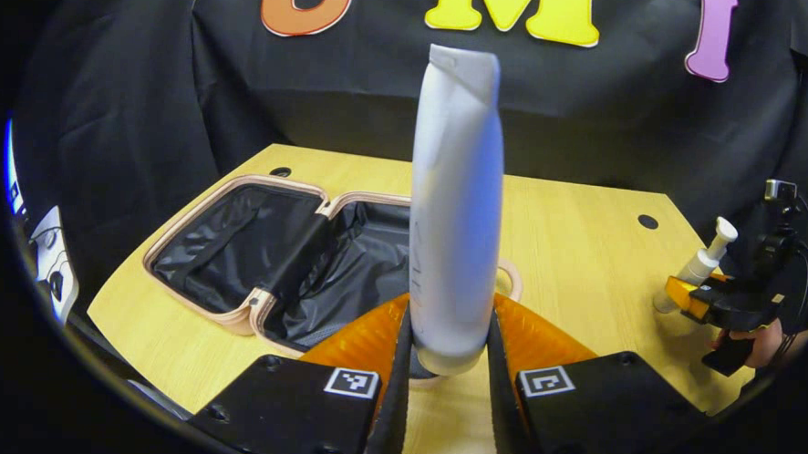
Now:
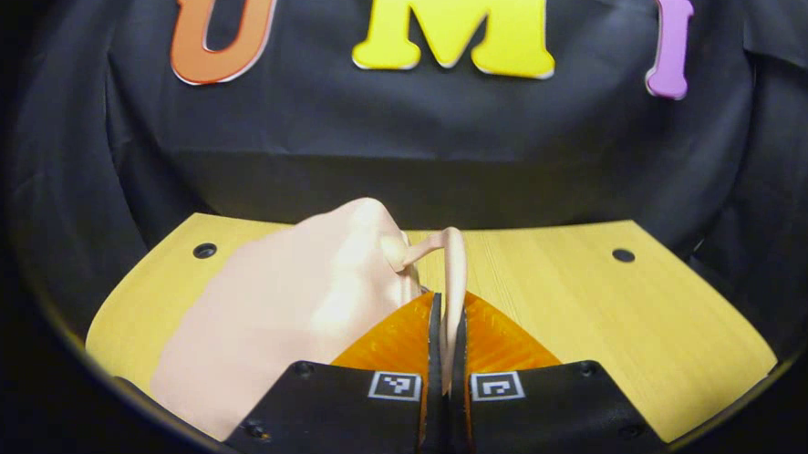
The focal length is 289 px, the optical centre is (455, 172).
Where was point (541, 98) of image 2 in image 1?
[584, 64]
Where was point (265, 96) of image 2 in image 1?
[348, 48]
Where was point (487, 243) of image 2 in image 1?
[526, 187]
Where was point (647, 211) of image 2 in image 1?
[681, 189]
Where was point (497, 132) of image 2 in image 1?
[544, 90]
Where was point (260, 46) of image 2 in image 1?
[345, 7]
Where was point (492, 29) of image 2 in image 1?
[544, 3]
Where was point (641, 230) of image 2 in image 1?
[671, 203]
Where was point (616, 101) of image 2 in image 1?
[654, 75]
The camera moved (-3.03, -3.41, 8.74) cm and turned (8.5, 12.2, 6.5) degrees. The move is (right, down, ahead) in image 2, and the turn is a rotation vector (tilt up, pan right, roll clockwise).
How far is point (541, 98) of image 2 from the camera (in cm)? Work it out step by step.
Match in image 1: (584, 64)
Lens distortion: too large to triangulate
Depth by eye ≈ 45.4 cm
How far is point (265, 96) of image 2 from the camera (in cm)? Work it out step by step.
Match in image 1: (348, 48)
Lens distortion: too large to triangulate
Depth by eye ≈ 39.3 cm
